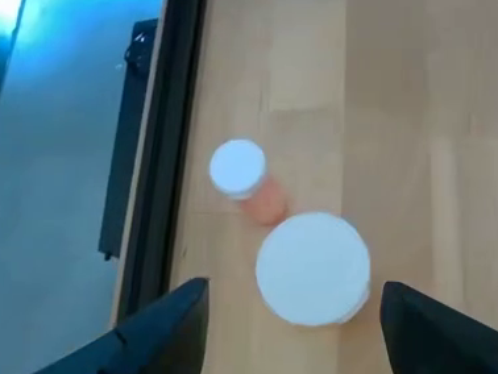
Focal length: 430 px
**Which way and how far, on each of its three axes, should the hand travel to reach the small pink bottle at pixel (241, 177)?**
To touch the small pink bottle at pixel (241, 177), the robot must shift its gripper 18 mm to the left, 12 mm up and 88 mm forward.

